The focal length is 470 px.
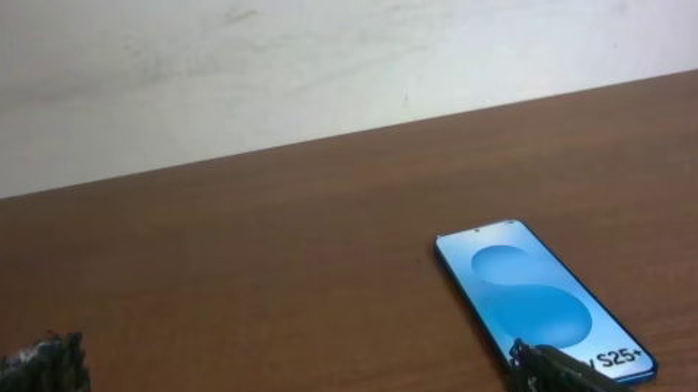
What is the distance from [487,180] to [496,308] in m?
0.185

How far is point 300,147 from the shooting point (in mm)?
611

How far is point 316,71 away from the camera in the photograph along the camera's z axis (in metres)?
0.586

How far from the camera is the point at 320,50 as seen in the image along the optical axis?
57.4cm

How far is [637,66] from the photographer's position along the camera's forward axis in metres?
0.633

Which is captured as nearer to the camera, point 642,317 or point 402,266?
point 642,317

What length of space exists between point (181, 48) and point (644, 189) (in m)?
0.504

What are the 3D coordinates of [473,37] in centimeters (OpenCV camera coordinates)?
(15.0, -19.4, 59.0)

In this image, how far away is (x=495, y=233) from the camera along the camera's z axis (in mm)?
389

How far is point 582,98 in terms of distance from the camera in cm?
61.7

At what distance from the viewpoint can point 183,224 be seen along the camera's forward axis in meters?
0.486

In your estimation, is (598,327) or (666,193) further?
(666,193)

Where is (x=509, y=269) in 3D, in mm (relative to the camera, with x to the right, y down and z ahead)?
(115, 53, 351)

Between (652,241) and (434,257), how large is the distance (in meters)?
0.159

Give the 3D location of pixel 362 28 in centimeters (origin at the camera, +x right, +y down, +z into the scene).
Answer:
(1.5, -20.0, 56.8)

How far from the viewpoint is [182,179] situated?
0.583 meters

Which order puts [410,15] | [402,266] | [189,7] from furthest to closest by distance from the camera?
[410,15] → [189,7] → [402,266]

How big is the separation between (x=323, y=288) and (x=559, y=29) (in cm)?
45.1

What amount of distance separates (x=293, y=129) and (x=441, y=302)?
350 millimetres

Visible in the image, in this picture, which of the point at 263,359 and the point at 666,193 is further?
the point at 666,193

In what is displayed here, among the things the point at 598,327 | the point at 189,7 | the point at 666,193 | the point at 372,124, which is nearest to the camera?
the point at 598,327

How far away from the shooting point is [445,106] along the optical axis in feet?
2.065

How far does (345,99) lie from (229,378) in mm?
396
